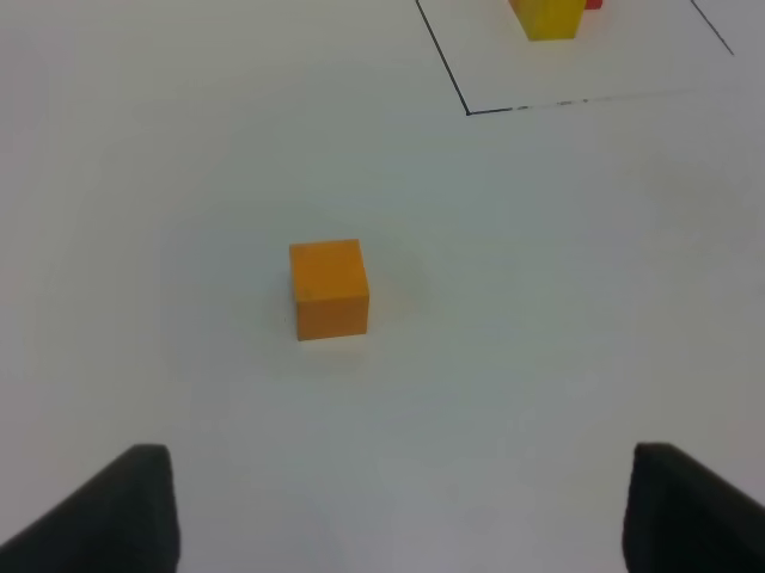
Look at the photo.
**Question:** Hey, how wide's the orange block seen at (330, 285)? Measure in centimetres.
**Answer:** 3.8 cm

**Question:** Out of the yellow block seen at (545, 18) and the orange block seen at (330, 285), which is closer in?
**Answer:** the orange block

